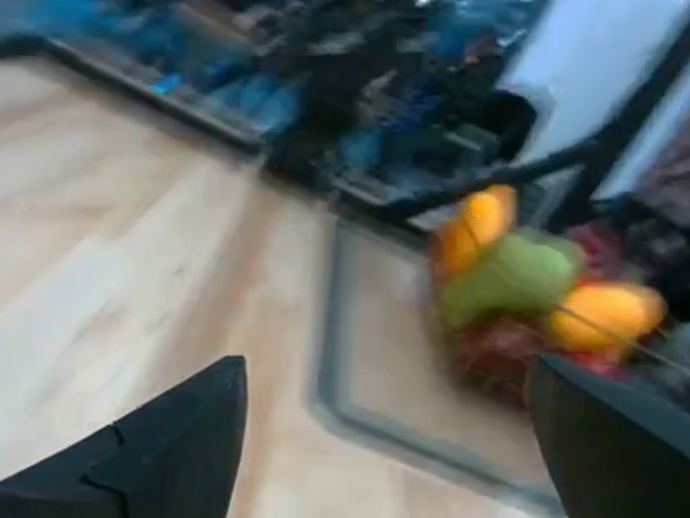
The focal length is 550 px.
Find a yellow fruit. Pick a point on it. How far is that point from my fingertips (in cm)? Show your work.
Where the fingertips would meet: pixel (387, 381), depth ≈ 11.0 cm
Yellow fruit: pixel (623, 307), depth ≈ 49.6 cm
Forward = object depth − fingertip depth = 49.6 − 11.0 = 38.6 cm
Right of the fingertips ≈ 25.1 cm
Down from the fingertips ≈ 0.1 cm
Straight-line distance = √(forward² + right² + down²) = √(38.6² + 25.1² + 0.1²) = 46.0 cm
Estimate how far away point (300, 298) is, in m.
0.493
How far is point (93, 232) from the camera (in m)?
0.426
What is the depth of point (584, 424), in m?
0.085
